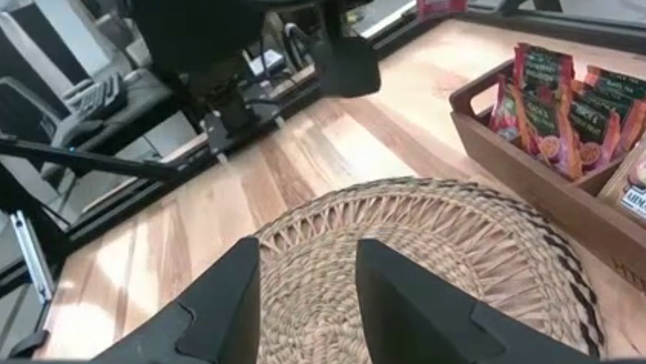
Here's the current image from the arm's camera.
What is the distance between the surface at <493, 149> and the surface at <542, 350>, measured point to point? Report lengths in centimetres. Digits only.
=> 35.9
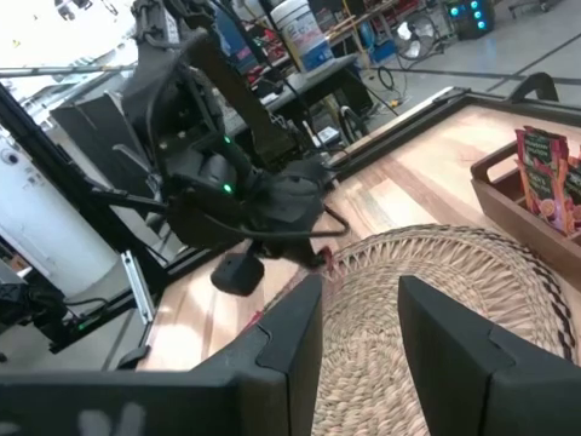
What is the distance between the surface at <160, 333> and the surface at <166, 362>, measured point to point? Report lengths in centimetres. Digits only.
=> 9.8
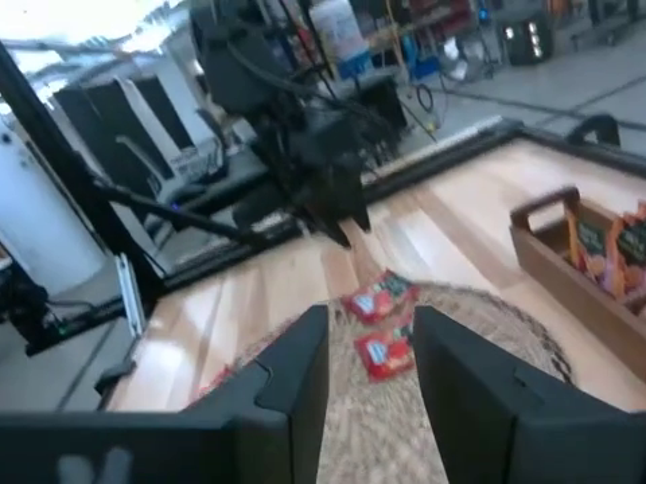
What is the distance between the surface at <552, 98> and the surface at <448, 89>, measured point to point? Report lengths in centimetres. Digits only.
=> 150.5
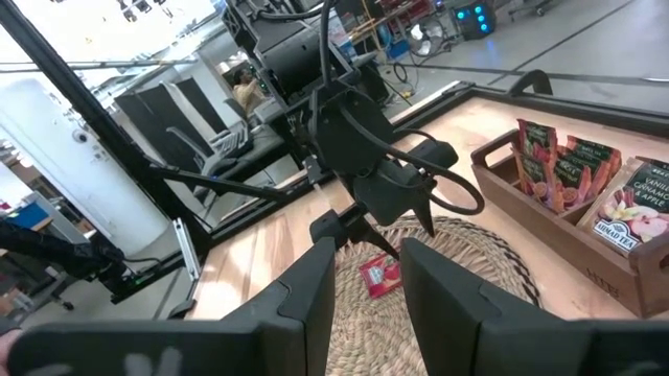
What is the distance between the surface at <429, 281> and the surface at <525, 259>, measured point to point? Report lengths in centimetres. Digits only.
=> 31.5
